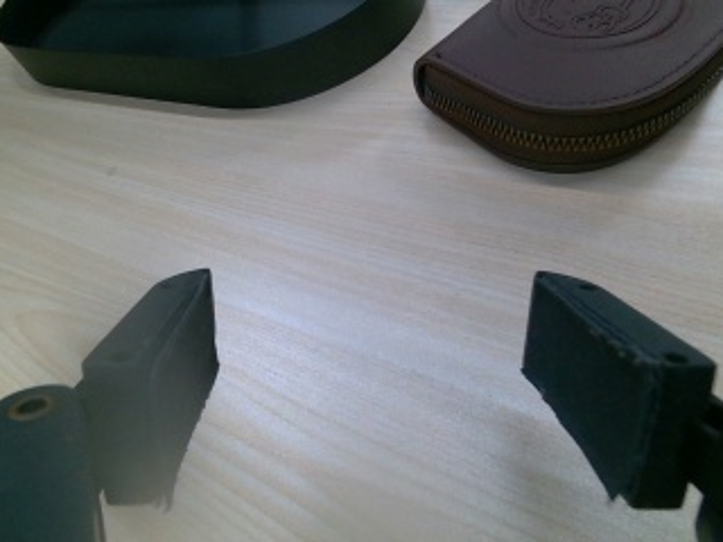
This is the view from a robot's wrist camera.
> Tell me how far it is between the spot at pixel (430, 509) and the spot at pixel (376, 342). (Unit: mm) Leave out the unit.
50
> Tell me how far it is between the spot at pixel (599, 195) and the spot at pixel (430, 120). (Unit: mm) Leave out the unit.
73
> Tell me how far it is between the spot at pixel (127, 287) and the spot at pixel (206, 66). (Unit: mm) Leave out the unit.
109
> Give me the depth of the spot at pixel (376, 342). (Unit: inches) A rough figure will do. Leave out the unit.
6
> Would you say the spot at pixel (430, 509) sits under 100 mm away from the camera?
No.
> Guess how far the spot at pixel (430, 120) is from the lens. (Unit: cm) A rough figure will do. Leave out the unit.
21
